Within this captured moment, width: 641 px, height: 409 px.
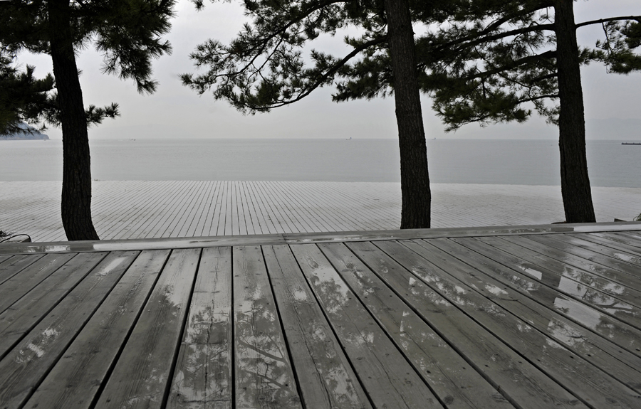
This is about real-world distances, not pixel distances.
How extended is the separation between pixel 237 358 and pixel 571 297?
1350 mm

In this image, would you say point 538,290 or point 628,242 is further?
point 628,242

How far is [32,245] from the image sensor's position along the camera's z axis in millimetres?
2682

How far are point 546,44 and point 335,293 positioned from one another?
22.5 ft

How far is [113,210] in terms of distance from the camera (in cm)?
952

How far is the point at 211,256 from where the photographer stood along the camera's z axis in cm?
251

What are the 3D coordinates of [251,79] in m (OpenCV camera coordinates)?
(-0.96, -1.76, 6.84)

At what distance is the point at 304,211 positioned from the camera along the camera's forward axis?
30.9 feet

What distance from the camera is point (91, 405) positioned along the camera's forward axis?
3.80 feet

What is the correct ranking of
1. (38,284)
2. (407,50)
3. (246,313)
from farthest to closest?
1. (407,50)
2. (38,284)
3. (246,313)

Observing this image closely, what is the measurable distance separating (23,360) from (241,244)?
1423 mm

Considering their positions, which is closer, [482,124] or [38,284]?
[38,284]

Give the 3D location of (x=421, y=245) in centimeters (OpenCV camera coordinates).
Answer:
(57, 23, 278)

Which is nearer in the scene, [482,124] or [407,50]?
[407,50]

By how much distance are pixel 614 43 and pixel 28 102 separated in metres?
8.03

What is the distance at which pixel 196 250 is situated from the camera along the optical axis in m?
2.63

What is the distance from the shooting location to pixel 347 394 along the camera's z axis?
3.96 ft

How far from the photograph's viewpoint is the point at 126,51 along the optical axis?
17.9 ft

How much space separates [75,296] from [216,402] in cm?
103

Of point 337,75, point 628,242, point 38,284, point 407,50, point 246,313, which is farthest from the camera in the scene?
point 337,75

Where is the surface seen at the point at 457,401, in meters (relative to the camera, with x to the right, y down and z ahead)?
(0.33, 0.48, 1.18)

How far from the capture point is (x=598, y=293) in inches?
78.5

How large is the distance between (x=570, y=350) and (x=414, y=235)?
152 cm
